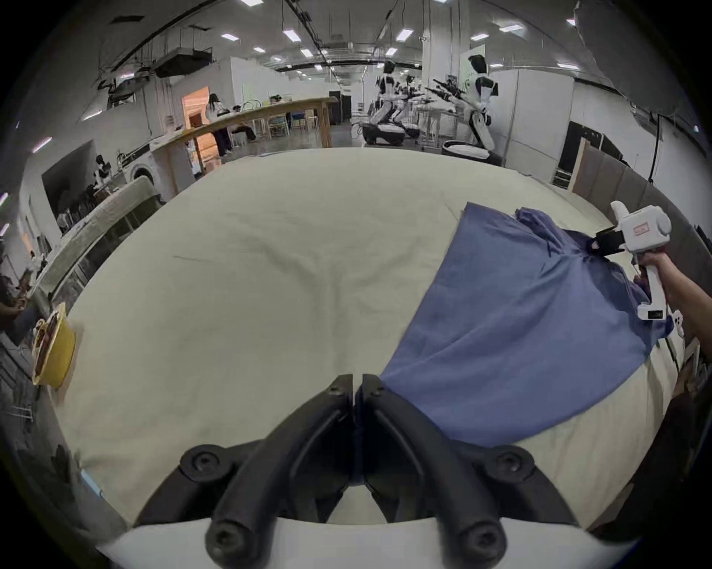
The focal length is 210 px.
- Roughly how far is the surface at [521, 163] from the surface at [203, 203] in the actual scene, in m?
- Just about 3.510 m.
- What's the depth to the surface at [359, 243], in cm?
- The camera is 27.5 cm from the surface at [359, 243].
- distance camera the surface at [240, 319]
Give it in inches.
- The camera is 7.7 in from the surface at [240, 319].
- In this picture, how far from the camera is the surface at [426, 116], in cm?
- It's 298.8 cm away.
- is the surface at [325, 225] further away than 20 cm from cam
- yes
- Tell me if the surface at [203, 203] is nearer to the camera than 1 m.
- yes
